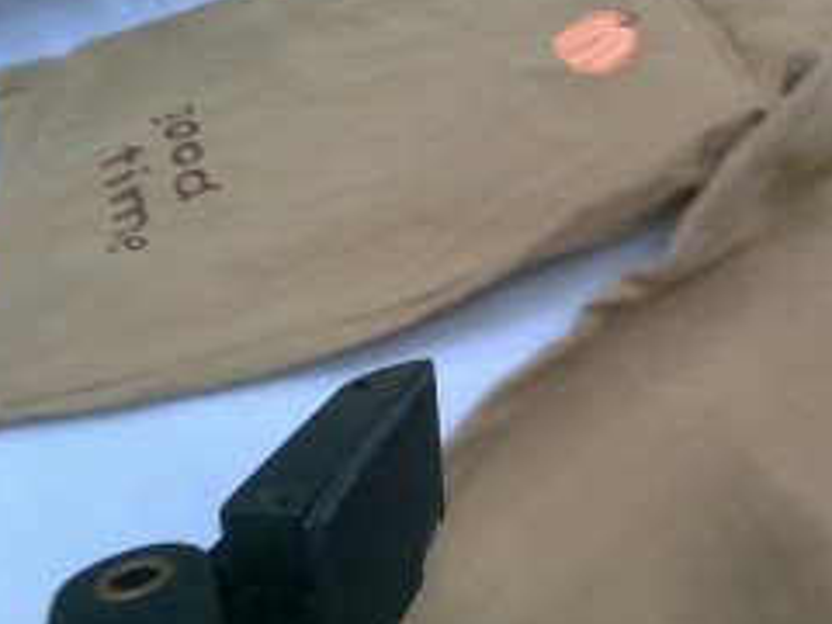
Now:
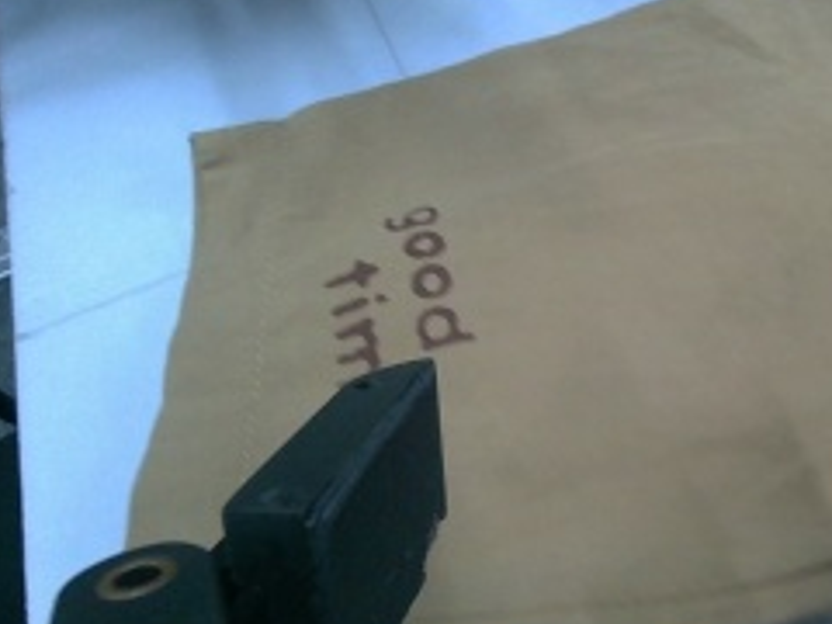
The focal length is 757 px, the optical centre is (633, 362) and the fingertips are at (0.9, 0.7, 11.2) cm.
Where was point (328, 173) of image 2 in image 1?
[100, 90]
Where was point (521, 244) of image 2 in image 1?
[260, 119]
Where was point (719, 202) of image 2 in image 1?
[414, 70]
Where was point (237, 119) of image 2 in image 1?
[20, 59]
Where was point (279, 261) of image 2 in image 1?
[60, 155]
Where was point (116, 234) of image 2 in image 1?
out of view
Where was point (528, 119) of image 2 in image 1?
[269, 33]
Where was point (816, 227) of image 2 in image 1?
[485, 75]
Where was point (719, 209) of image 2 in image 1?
[414, 75]
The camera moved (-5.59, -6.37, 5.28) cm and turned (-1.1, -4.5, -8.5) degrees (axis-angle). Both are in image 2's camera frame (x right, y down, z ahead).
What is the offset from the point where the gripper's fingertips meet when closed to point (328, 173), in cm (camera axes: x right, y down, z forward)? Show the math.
In image 1: (100, 90)
Lens distortion: small
Corrected for the turn = (100, 90) rotated by (1.1, 4.5, 8.5) degrees = (225, 18)
Parallax in y = 18 - 173 = -155 px
Pixels from centre = 18 - 362 = -344 px
Depth = (focal length × move down - pixels from centre × move ahead) / parallax = (757 × (-6.37) - (-344) × 5.28) / (-155) = (-4822.09 - (-1816.32)) / (-155) = -3005.77 / (-155) = 19.4 cm
Right of the camera = (x - centre x) × depth / focal length = (328 - 633) × 19.4 / 757 = -7.8 cm
Down from the camera = (y - centre y) × depth / focal length = (173 - 362) × 19.4 / 757 = -4.8 cm
Offset = (right, down, depth) - fingertips = (-7.8, -4.8, 19.4) - (0.9, 0.7, 11.2) = (-8.7, -5.5, 8.2) cm
If I closed now, would that point be between the fingertips? no
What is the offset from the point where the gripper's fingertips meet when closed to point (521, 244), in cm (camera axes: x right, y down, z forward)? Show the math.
In image 1: (260, 119)
Lens distortion: small
Corrected for the turn = (260, 119) rotated by (1.1, 4.5, 8.5) degrees = (368, 64)
Parallax in y = 64 - 244 = -180 px
Pixels from centre = 64 - 362 = -298 px
Depth = (focal length × move down - pixels from centre × move ahead) / parallax = (757 × (-6.37) - (-298) × 5.28) / (-180) = (-4822.09 - (-1573.44)) / (-180) = -3248.65 / (-180) = 18.0 cm
Right of the camera = (x - centre x) × depth / focal length = (521 - 633) × 18.0 / 757 = -2.7 cm
Down from the camera = (y - centre y) × depth / focal length = (244 - 362) × 18.0 / 757 = -2.8 cm
Offset = (right, down, depth) - fingertips = (-2.7, -2.8, 18.0) - (0.9, 0.7, 11.2) = (-3.6, -3.5, 6.8) cm
If I closed now, would that point be between the fingertips? no
